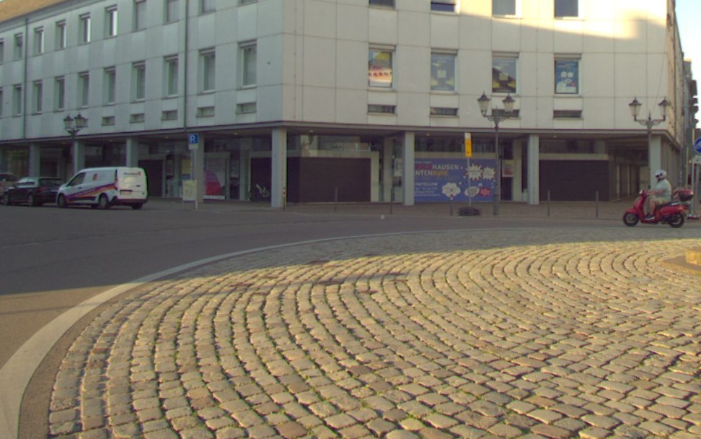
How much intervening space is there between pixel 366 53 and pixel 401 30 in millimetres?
2122

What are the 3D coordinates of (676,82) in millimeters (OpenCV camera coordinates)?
(19134, -7738, 40342)

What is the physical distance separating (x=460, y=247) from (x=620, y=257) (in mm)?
3067

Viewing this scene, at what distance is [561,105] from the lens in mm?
34496

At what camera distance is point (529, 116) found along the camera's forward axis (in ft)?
113

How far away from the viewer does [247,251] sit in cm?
1306

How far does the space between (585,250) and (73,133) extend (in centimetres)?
3924

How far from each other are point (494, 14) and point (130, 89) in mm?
20116

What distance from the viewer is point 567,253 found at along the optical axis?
11318mm

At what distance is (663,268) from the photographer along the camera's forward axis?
913 cm

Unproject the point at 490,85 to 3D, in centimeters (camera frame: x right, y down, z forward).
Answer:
(684, -632, 3430)

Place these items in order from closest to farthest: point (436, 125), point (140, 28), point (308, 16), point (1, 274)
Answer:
point (1, 274) < point (308, 16) < point (436, 125) < point (140, 28)

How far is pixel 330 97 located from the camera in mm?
32063

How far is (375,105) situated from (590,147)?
58.5ft

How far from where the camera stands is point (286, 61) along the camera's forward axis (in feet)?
102

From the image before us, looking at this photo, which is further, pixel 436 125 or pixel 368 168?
pixel 368 168

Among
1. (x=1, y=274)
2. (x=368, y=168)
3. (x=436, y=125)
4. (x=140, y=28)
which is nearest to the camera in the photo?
(x=1, y=274)

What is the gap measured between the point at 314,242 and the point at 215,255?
268 cm

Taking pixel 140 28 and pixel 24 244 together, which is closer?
pixel 24 244

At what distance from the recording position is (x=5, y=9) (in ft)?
214

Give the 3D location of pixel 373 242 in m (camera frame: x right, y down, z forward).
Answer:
(0.47, 0.42, 14.36)

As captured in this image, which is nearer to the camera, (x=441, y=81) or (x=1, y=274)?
(x=1, y=274)

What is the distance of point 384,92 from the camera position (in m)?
33.2
